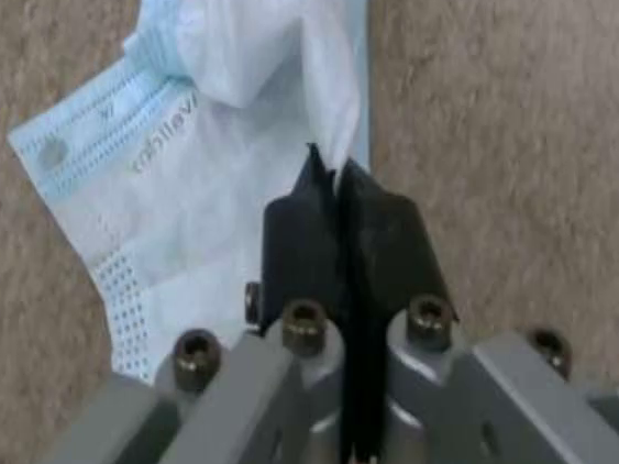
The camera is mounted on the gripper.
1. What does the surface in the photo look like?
It is a mottled brown, speckled surface.
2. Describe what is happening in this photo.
A gripper with dark, pointed fingertips is holding or touching a piece of thin white material that looks like a tissue. It sticks out of a white and light blue soft package with printed lettering, which lies on a mottled brown surface.
3. am i right that the white tissue located at (261,21) is further from camera than the spot at (465,34)
Answer yes or no.
no
4. Does the spot at (349,328) appear deeper in the image than the spot at (590,187)? Answer yes or no.
no
5. Compute the norm of the vector from the tissue pack located at (162,154) to the spot at (465,34). Give it in metres. Roughly is fine. Number only.
0.09
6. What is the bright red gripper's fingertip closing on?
The gripper's fingertips are black, not bright red, and they are at a piece of thin white material.
7. is the camera less than 0.06 metres away from the tissue pack located at (162,154)
Answer yes or no.
no
